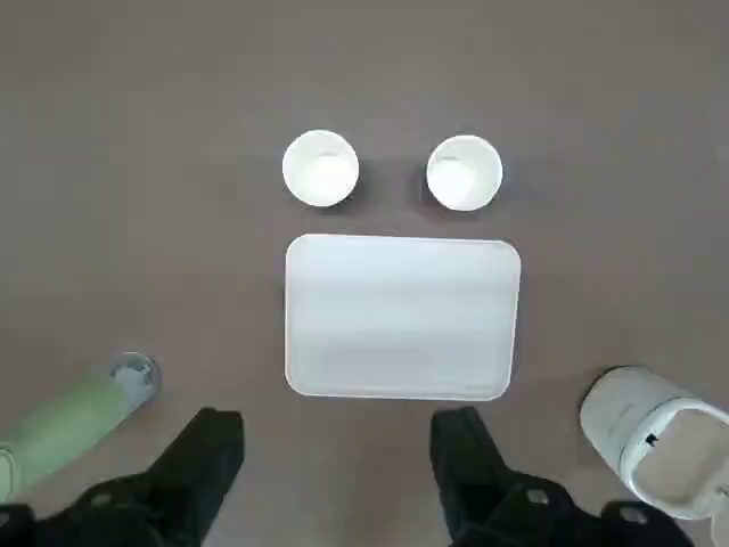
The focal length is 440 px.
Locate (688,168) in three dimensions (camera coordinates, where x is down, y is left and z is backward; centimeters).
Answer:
(-14.1, -40.9, -55.7)

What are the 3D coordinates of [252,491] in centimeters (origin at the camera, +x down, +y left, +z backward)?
(30.8, 16.7, -63.1)

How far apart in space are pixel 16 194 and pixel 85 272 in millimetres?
131

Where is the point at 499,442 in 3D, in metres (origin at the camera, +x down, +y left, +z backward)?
(0.231, -0.185, -0.616)

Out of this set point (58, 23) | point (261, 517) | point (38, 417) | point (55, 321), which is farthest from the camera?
point (261, 517)

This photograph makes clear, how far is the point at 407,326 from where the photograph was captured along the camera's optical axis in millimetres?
587

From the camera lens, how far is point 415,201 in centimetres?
56.6

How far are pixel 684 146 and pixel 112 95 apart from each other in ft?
2.376

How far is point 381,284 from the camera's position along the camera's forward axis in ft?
1.900

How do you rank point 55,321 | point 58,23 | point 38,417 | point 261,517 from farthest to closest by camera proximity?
point 261,517 → point 55,321 → point 58,23 → point 38,417

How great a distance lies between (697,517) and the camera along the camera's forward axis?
504 millimetres

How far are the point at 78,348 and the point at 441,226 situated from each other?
0.520 m

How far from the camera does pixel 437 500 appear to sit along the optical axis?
630 millimetres

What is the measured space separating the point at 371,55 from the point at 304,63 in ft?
0.273

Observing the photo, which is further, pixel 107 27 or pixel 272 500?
pixel 272 500

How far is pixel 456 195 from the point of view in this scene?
55.4 centimetres

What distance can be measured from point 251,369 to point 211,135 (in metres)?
0.313

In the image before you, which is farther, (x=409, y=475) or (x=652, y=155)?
(x=409, y=475)

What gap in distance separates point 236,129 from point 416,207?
24.8cm

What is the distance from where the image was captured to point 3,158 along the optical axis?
56.1cm

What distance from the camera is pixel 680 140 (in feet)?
1.811

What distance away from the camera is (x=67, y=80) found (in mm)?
545
